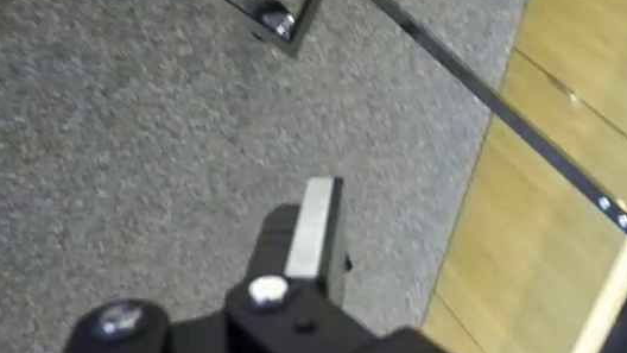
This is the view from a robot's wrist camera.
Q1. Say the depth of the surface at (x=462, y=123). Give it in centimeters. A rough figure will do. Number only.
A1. 269

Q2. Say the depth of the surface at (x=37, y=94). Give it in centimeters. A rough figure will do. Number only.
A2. 185

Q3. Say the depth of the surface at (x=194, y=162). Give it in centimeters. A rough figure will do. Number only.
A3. 218

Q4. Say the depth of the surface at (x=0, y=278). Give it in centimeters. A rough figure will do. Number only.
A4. 210

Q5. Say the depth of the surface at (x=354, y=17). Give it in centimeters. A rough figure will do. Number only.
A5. 215

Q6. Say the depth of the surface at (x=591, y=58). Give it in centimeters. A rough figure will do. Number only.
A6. 238

